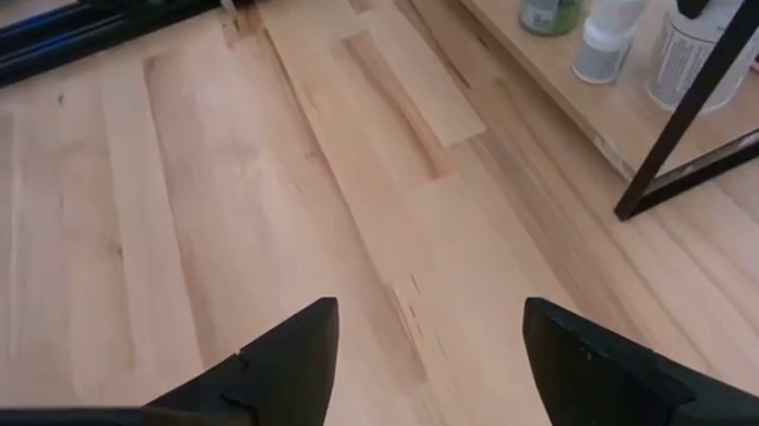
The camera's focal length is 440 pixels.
Approaching the ribbed white cap located at 617,23: gripper up or down in frame?
Answer: Up.
Is the small white bottle located at 598,57 farther than 20 centimeters from the gripper's fingertips by straight-line distance? Reply YES or NO.
Answer: YES.
is the green bottle located at 541,22 right of the gripper? Reply YES or NO.
Answer: YES.
So if the arm pushes the gripper 50 centimeters forward, do the fingertips end up past the green bottle located at 541,22 or not? Reply YES or NO.
Answer: YES.
is the ribbed white cap located at 617,23 to the right of the robot's gripper? Reply YES or NO.
Answer: YES.
Retreating from the green bottle located at 541,22: gripper down or up in the image?
Answer: Down.
